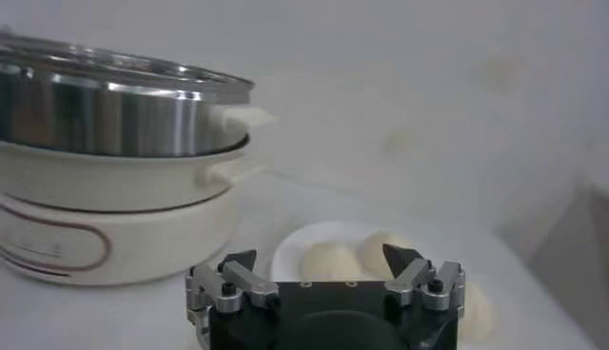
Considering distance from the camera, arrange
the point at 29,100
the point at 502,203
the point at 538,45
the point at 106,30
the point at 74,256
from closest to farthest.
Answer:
the point at 29,100
the point at 74,256
the point at 538,45
the point at 502,203
the point at 106,30

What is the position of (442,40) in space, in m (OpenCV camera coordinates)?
(0.257, -0.265, 0.588)

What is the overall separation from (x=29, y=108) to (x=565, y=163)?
80.3 centimetres

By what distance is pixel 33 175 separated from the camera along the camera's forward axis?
0.825 feet

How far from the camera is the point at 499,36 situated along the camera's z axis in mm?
570

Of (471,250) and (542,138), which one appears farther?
(471,250)

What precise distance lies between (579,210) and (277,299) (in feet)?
2.403

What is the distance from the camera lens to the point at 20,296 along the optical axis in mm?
277

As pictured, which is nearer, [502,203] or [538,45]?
[538,45]

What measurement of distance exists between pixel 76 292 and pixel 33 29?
0.785 m

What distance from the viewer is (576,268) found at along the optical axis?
0.643m

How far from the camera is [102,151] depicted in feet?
0.812

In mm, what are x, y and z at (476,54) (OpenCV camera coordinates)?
(319, -237, 584)

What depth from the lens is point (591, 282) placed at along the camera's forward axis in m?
0.640

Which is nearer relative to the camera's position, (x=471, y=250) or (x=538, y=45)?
(x=538, y=45)

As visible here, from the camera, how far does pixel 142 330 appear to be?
28.8cm

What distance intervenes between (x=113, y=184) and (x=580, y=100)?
756 mm

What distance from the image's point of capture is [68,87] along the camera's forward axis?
0.227 metres

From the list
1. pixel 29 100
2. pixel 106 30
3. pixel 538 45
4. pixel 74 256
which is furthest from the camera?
pixel 106 30

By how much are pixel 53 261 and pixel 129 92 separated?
0.544ft

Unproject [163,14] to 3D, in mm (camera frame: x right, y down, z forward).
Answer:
(-321, -371, 694)

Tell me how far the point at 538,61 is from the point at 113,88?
26.74 inches

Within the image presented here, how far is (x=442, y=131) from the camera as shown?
2.061 ft
